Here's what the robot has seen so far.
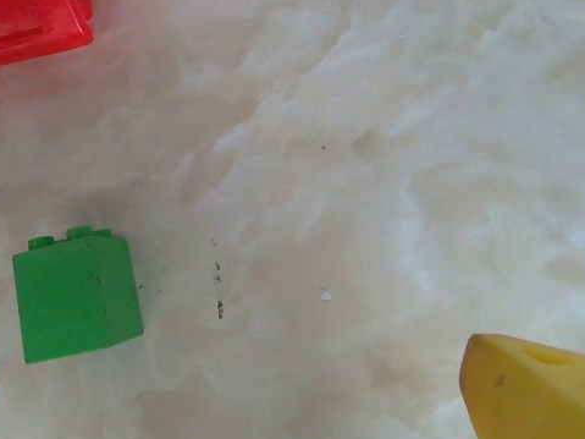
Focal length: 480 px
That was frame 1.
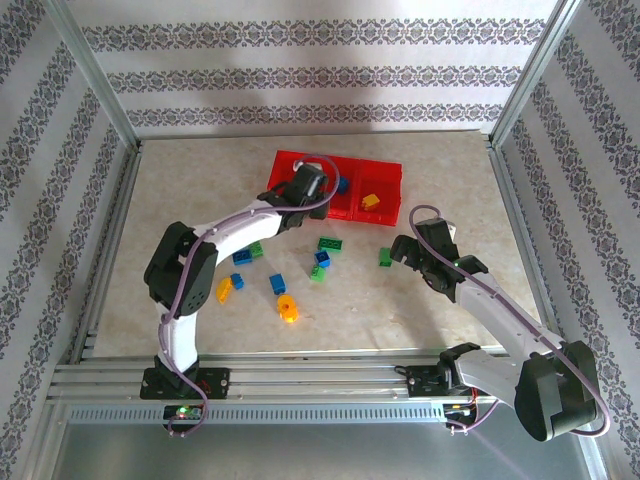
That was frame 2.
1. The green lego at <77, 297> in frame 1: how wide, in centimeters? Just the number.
4.3
